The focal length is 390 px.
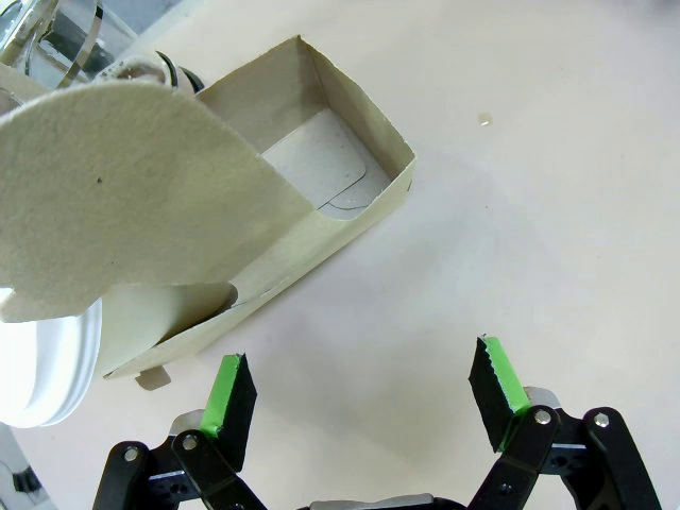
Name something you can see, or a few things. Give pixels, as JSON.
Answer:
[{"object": "lidded cup", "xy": [43, 360]}]

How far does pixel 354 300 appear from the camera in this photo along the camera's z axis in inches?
9.47

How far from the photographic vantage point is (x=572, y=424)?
0.085 meters

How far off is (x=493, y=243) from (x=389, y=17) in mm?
183

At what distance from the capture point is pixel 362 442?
235 millimetres

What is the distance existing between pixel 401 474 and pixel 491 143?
22.8 cm

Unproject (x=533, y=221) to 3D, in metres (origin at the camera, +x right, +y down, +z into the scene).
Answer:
(0.125, -0.025, 0.227)

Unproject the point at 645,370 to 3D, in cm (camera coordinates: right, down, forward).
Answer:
(22.1, 7.9, 20.8)

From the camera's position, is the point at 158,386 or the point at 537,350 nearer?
the point at 537,350

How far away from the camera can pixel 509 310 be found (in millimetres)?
226

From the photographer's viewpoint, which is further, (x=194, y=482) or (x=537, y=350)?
(x=537, y=350)

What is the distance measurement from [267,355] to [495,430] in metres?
0.173

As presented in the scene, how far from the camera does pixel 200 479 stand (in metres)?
0.078

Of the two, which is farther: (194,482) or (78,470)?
(78,470)

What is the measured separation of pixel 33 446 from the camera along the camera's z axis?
276mm

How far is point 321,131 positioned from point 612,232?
213 millimetres

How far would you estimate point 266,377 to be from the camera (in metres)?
0.246

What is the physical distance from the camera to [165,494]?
0.286 ft
